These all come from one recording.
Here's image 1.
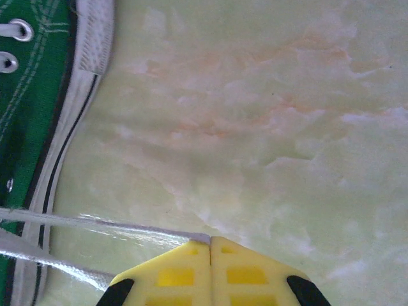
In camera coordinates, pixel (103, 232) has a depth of 6 inches.
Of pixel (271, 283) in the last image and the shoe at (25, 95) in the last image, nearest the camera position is pixel (271, 283) in the last image.
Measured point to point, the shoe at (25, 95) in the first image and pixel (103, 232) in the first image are 4 inches apart.
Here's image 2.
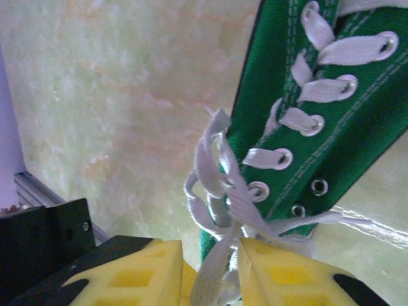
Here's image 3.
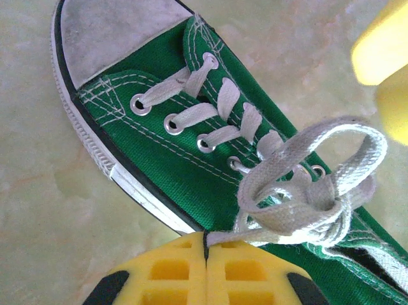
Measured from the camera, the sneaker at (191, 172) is 4 inches away.
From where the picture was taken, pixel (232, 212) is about 4 inches away.
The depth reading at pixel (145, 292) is 2 inches.
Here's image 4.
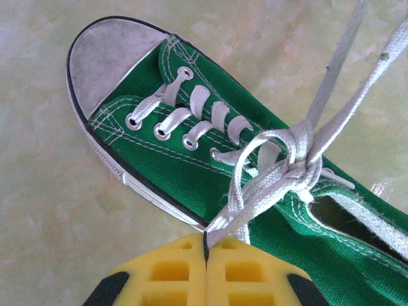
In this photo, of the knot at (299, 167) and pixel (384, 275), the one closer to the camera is the knot at (299, 167).
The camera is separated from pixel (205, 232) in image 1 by 6 inches.
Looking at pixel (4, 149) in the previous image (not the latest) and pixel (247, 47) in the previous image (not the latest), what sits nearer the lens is pixel (4, 149) in the previous image (not the latest).
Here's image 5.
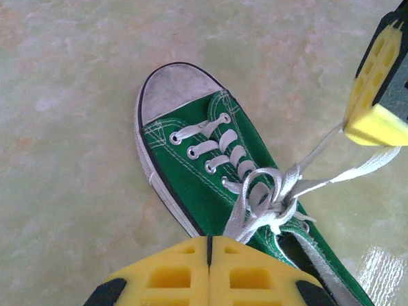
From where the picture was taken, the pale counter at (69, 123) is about 9 inches away.
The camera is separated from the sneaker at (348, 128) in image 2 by 4 inches.
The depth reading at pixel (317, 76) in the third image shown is 7 inches.
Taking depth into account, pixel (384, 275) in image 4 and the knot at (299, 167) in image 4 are 3 inches apart.
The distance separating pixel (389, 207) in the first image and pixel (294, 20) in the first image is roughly 5 inches.
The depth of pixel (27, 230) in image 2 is 4 inches.
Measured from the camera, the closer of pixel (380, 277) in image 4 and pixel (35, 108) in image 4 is pixel (380, 277) in image 4.
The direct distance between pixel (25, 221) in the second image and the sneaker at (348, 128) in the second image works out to 6 inches.
